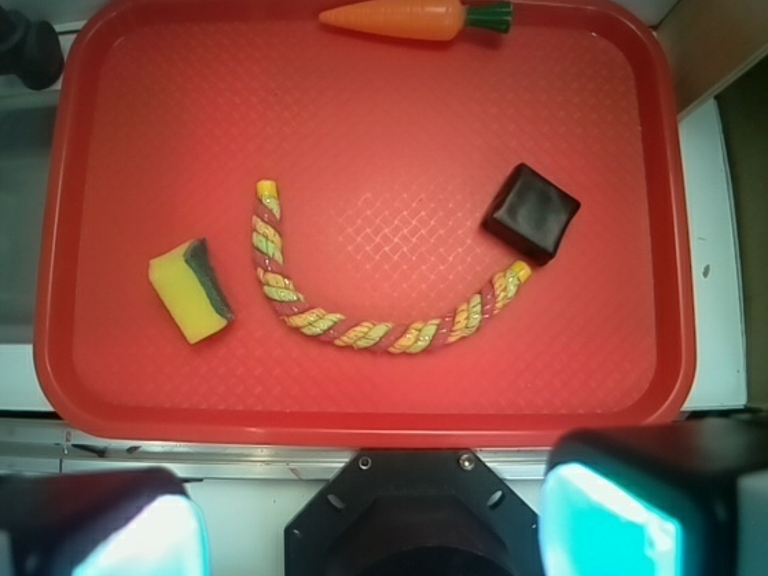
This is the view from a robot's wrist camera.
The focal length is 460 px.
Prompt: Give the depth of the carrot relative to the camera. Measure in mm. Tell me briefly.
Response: It's roughly 293mm from the lens.

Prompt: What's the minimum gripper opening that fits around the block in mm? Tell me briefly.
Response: About 47mm.

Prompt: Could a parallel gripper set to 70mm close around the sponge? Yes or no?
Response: yes

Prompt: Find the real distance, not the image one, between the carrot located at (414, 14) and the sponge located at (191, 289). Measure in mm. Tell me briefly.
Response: About 230mm.

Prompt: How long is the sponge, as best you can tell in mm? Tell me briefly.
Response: Probably 53mm.

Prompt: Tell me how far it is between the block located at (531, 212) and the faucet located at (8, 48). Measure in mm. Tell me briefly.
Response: The distance is about 365mm.

